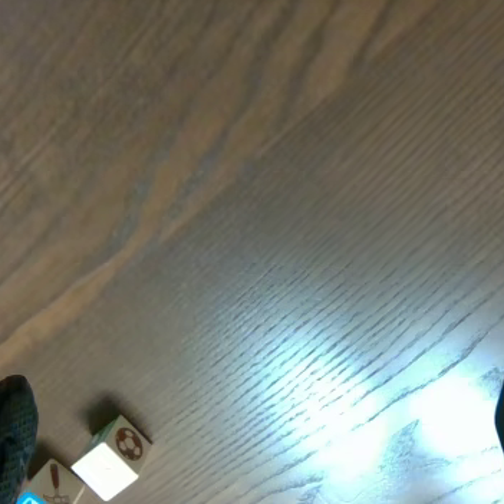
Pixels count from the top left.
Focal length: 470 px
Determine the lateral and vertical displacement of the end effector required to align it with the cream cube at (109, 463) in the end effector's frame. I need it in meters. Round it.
left 0.09 m / down 0.16 m
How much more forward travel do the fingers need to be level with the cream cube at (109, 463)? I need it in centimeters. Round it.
12 cm
